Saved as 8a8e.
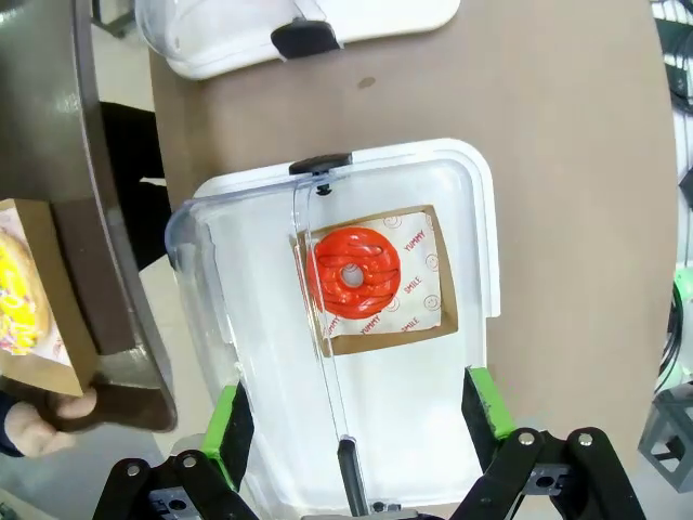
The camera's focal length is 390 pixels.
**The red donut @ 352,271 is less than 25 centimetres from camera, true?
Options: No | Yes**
No

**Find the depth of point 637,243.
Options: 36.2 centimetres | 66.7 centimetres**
36.2 centimetres

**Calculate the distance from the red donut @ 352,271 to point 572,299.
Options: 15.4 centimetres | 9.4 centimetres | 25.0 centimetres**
25.0 centimetres

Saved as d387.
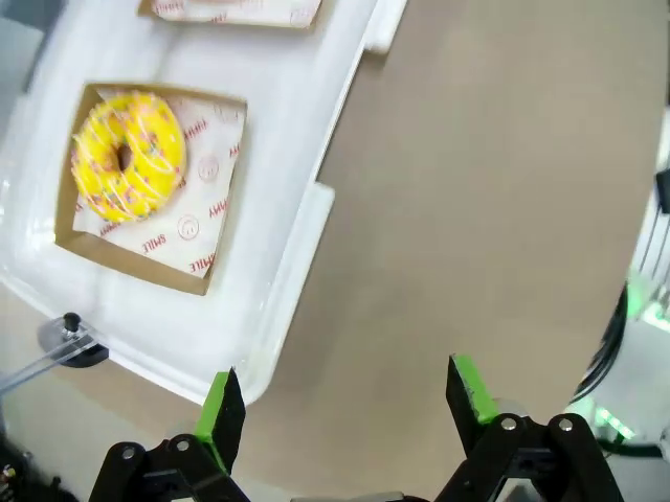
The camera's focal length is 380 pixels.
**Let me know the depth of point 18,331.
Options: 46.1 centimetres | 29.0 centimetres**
29.0 centimetres

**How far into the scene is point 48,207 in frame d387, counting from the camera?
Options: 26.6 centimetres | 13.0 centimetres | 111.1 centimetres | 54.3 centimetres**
26.6 centimetres

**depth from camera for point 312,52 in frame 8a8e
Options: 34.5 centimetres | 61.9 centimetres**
34.5 centimetres

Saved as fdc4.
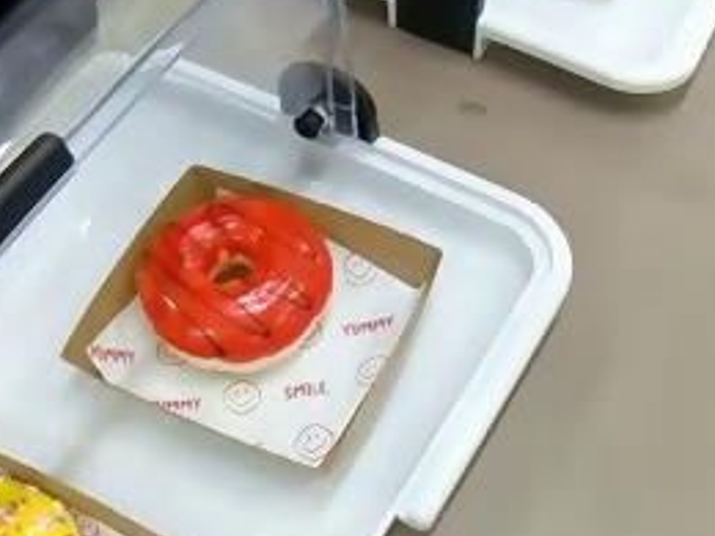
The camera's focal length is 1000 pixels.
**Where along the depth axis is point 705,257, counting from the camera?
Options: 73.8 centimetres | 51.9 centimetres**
51.9 centimetres

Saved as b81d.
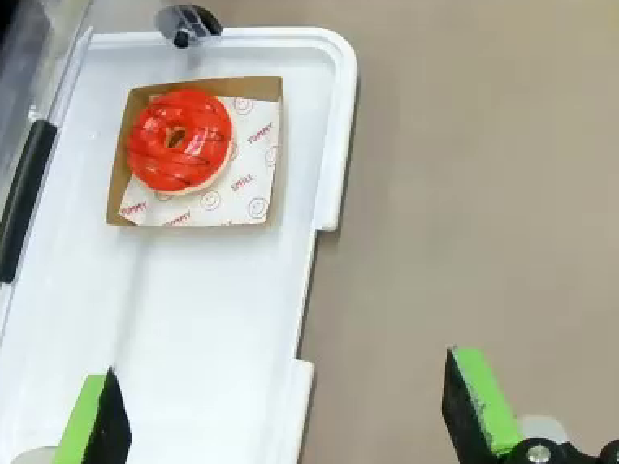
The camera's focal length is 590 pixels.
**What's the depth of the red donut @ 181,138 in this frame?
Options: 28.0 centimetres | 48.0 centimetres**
48.0 centimetres

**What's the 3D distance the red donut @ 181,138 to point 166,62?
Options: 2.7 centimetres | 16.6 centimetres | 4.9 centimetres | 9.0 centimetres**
9.0 centimetres

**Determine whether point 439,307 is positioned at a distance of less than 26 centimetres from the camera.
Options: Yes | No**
No

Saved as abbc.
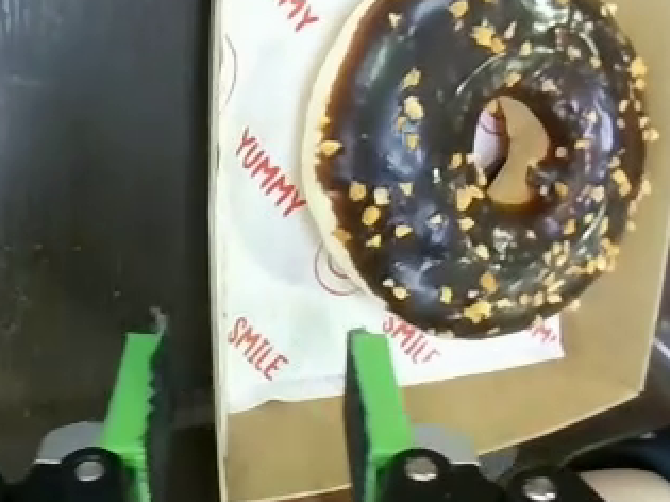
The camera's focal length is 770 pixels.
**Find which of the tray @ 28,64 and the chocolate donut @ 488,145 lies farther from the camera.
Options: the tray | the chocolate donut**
the chocolate donut

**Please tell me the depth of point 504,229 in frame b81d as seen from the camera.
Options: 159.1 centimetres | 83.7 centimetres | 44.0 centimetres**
44.0 centimetres

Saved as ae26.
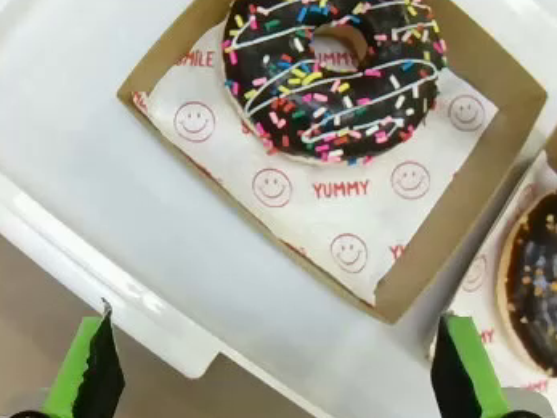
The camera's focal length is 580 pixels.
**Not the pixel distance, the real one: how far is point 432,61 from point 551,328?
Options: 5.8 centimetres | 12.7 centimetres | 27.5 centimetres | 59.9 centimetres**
12.7 centimetres

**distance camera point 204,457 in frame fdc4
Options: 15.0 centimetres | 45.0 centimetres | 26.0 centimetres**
45.0 centimetres

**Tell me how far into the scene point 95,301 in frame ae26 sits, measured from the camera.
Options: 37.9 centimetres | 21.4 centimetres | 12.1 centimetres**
21.4 centimetres

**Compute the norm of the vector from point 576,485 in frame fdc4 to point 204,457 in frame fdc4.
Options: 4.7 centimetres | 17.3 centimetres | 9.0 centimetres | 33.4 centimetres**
17.3 centimetres

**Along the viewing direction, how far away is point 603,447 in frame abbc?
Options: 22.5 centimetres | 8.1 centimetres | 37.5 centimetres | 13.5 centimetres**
22.5 centimetres

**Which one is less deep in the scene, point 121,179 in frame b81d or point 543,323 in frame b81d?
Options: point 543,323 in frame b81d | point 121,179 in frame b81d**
point 543,323 in frame b81d

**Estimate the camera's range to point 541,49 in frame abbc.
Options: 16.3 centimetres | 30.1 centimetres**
16.3 centimetres

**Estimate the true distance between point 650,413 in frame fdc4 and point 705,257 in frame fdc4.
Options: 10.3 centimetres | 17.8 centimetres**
10.3 centimetres

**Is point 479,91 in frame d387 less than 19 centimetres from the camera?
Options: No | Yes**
No

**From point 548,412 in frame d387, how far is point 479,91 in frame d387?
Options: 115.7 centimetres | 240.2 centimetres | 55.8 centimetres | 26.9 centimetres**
26.9 centimetres

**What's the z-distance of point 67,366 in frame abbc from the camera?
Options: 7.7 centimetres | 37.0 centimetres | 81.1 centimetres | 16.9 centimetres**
16.9 centimetres

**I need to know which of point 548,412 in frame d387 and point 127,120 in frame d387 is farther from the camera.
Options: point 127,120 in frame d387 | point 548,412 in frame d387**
point 548,412 in frame d387

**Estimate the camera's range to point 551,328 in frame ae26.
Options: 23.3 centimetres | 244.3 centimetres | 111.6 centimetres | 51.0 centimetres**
23.3 centimetres

